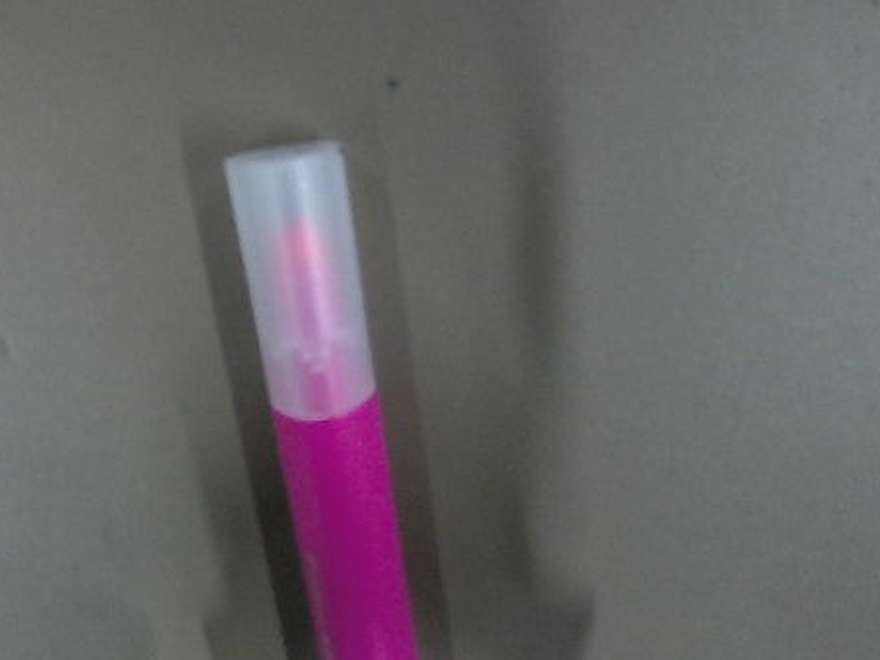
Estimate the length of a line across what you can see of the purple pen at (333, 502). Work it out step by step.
Physical size ≈ 1.5 cm
Opposite edges: (292, 509), (392, 493)
Apparent size = √((392 − 292)² + (509 − 493)²) = 101 px
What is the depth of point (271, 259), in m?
0.12
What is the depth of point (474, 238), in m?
0.13
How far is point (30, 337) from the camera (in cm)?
13.0
